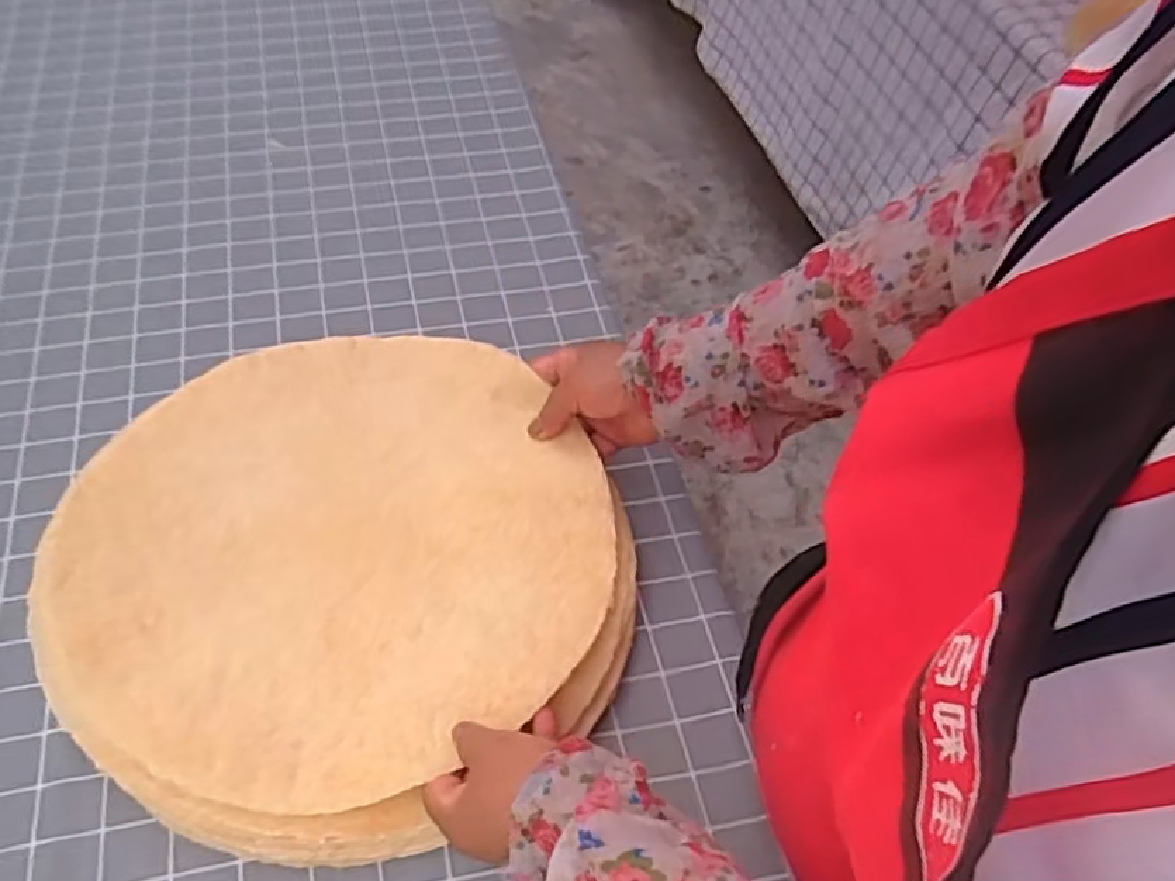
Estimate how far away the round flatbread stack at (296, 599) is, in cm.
57.0
